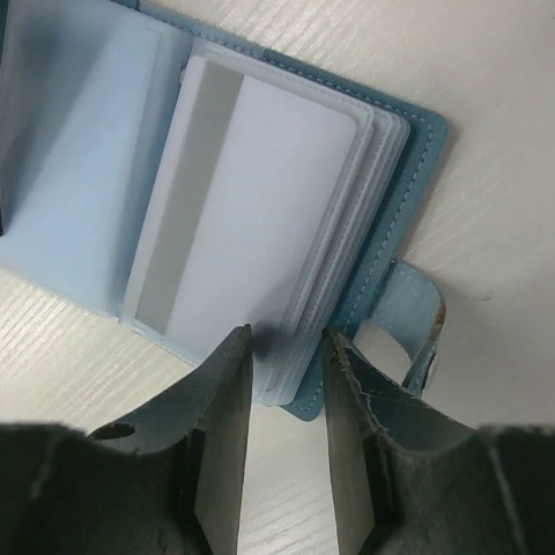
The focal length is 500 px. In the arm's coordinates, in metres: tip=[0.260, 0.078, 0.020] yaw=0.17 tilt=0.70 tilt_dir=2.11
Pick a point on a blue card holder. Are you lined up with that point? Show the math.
Blue card holder: at (390, 295)
Where the gripper would land if lowered straight down: (286, 334)
Error right in the picture ≈ 0.029 m
Error up in the picture ≈ 0.012 m
Picture right, in the arm's axes = (cos(yaw), sin(yaw)) = (cos(0.17), sin(0.17)) = (0.986, 0.169)
Picture up, in the arm's axes = (-sin(yaw), cos(yaw)) = (-0.169, 0.986)
Move = error right × picture right + error up × picture up = 0.029 × (0.986, 0.169) + 0.012 × (-0.169, 0.986) = (0.027, 0.017) m
Goal = tip + move = (0.260, 0.078) + (0.027, 0.017) = (0.287, 0.095) m
Length of the move = √(0.027² + 0.017²) = 0.032 m
Lined up (within 0.02 m)? 0.032 ≥ 0.02, so no
